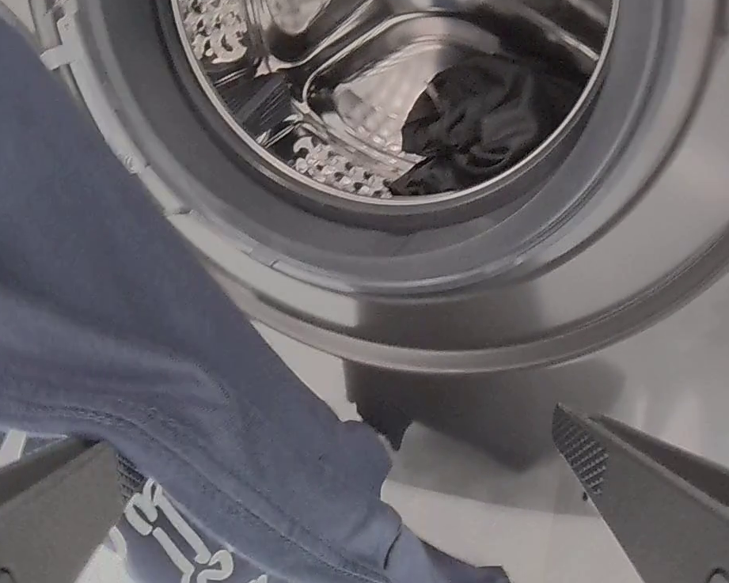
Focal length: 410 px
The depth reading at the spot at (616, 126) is 13.4 centimeters.
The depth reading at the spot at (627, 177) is 14.6 centimeters.
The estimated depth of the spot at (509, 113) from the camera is 25.4 centimeters.
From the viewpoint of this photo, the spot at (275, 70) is 49.1 centimeters away.
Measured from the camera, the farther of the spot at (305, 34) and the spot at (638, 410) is the spot at (305, 34).
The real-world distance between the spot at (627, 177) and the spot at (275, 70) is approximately 48.4 centimeters.
